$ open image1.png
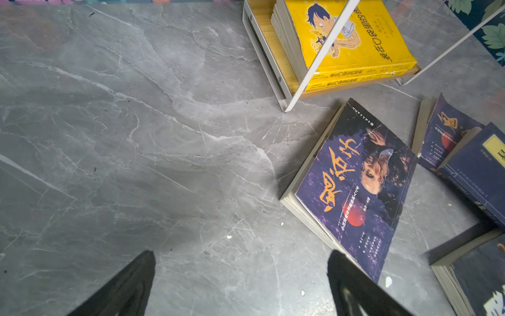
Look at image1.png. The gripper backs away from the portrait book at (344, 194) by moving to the left.
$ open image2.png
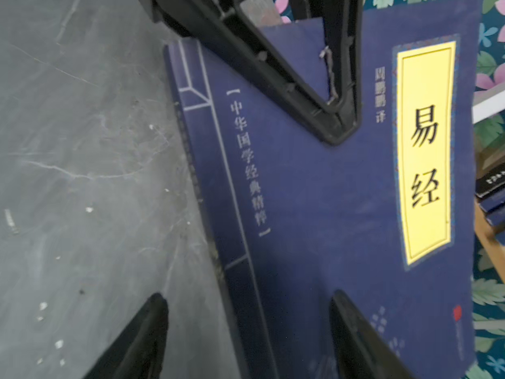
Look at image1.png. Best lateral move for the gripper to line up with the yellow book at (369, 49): right.
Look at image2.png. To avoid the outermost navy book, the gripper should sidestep left.
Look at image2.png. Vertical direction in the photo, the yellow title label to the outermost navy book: down.
